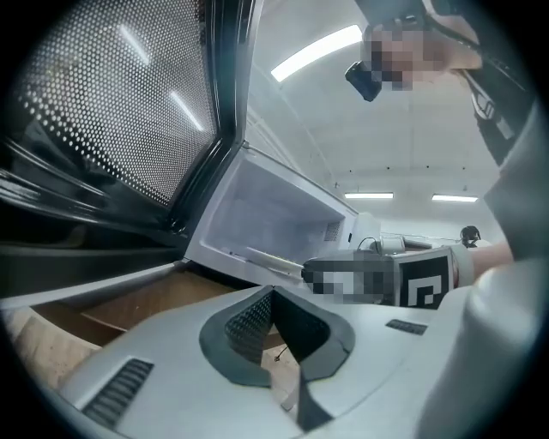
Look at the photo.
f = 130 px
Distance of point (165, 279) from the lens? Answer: 11.8cm
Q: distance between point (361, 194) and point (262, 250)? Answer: 348.8cm
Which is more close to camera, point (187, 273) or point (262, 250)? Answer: point (187, 273)
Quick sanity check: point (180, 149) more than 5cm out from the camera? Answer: yes
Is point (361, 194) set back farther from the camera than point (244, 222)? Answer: yes
